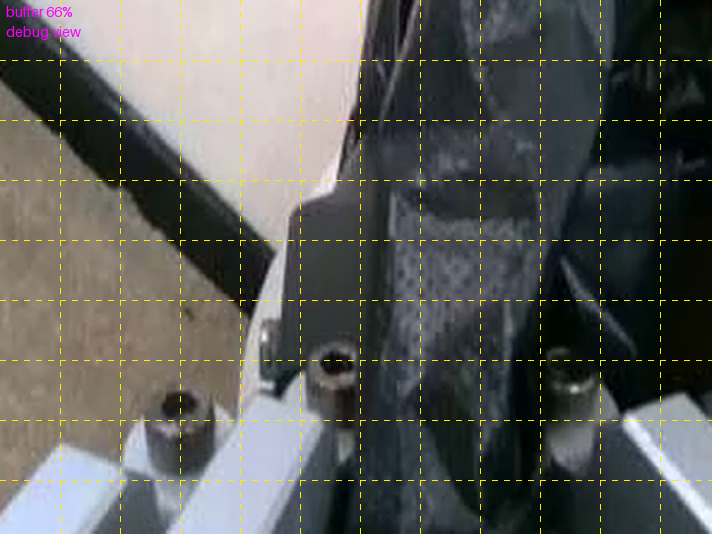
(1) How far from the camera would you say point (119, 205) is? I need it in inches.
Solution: 21.5
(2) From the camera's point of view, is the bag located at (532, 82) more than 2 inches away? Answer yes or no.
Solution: yes
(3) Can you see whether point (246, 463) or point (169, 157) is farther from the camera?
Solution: point (169, 157)
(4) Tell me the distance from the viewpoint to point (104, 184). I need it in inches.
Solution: 21.5
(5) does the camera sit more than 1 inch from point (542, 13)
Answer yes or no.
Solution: yes
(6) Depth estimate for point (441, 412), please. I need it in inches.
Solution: 3.5
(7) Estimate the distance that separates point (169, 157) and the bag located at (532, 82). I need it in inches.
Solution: 18.5
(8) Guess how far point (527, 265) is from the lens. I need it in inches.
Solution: 3.5
